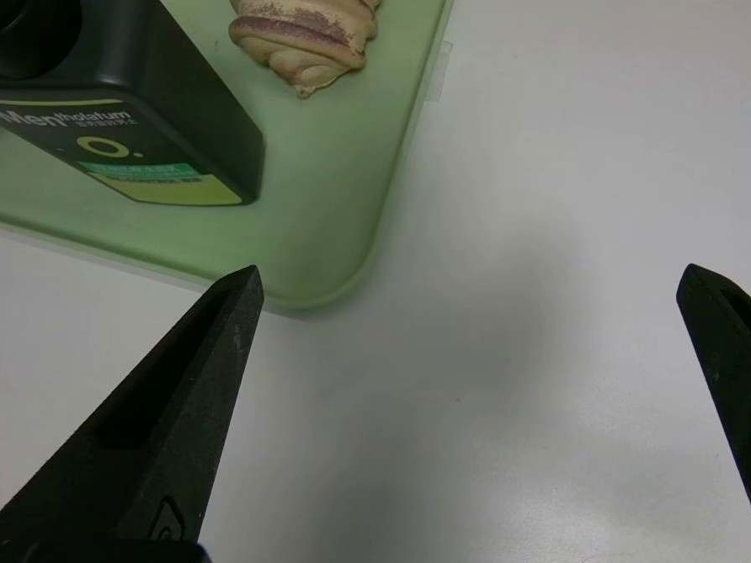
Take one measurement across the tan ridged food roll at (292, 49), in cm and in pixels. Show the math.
True span ≈ 5.1 cm
Endpoints: (243, 49), (364, 49)
Span in pixels = 364 − 243 = 121 px
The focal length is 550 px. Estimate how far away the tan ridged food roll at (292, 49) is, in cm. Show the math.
Depth = focal length × true span / span in pixels = 550 × 5.1 / 121 = 23.2 cm
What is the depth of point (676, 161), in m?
0.236
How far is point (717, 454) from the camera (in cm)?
21.6
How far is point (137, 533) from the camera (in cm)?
6.4
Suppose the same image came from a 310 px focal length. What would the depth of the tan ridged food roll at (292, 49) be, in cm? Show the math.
Depth = focal length × true span / span in pixels = 310 × 5.1 / 121 = 13.1 cm
